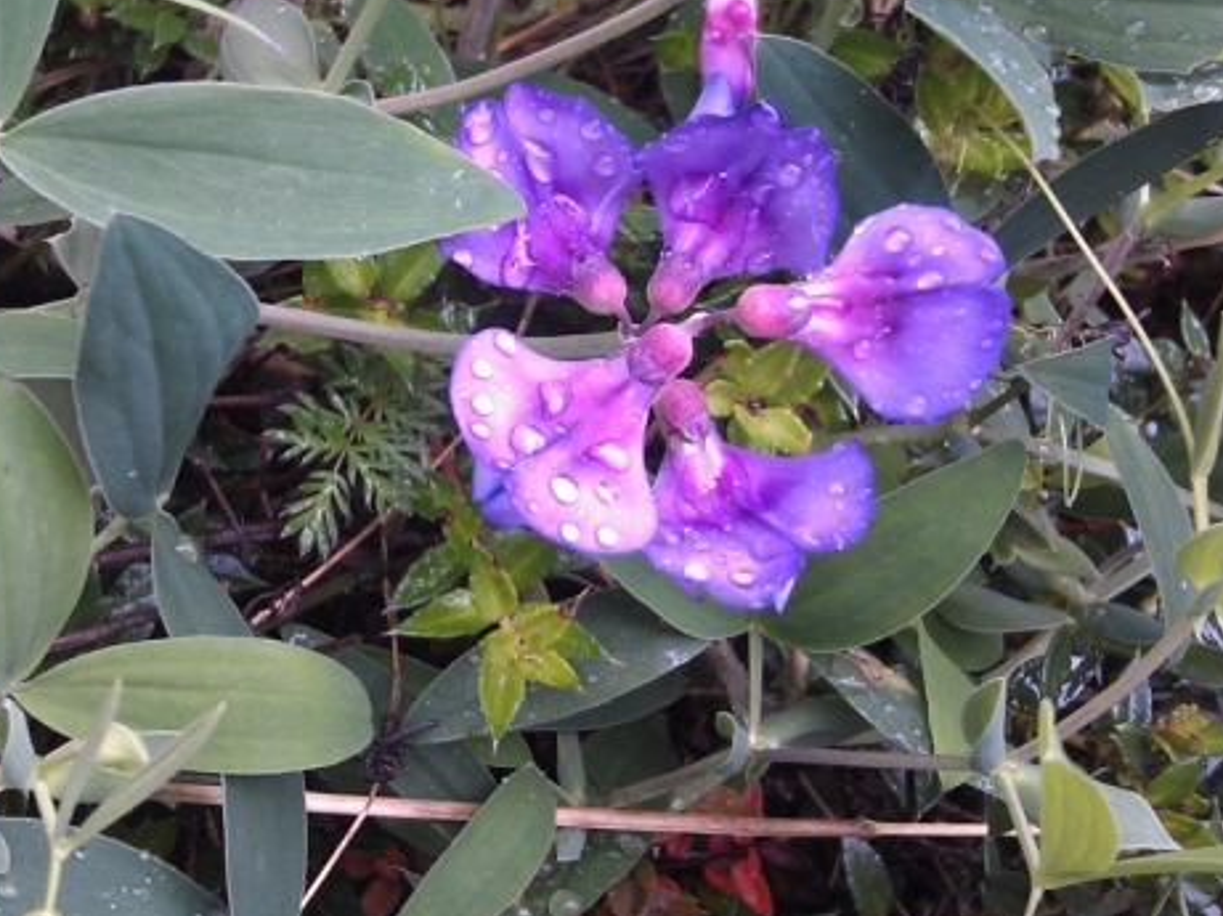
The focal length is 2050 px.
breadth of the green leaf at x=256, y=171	1 cm
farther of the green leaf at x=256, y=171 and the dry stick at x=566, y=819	The dry stick
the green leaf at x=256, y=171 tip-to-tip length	4 cm
